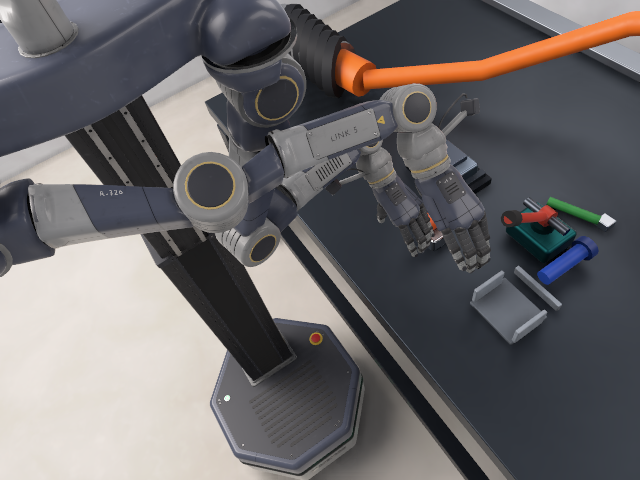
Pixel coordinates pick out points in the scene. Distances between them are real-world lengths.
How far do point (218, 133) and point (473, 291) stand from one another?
2055 mm

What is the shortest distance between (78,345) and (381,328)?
134.7 cm

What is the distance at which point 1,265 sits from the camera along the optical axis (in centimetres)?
57.4

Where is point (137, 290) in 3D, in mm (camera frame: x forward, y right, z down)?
(2252, -861, 238)

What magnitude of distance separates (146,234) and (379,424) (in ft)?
3.94

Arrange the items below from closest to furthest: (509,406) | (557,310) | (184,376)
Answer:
(509,406)
(557,310)
(184,376)

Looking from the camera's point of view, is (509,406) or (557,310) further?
(557,310)

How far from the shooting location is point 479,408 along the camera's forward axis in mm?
994

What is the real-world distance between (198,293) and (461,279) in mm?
639

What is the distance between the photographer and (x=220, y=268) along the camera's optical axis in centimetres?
112.9

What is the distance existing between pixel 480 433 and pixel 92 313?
186.5cm

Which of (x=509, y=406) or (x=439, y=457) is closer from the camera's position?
(x=509, y=406)

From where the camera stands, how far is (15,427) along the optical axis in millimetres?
1958

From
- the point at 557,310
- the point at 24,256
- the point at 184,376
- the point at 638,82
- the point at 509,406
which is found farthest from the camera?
the point at 184,376

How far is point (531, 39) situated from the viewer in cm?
163.8

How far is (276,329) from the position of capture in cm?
147.8

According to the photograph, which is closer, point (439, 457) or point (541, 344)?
point (541, 344)

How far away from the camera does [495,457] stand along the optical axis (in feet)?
3.12

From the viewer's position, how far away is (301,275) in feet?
7.09

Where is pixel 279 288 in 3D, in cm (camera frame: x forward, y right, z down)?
(214.0, -18.2, 21.7)

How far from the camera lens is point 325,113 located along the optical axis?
1.58 metres

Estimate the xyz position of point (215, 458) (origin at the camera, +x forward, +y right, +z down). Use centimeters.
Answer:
(176.9, -38.7, 81.0)

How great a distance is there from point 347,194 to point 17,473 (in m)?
1.69
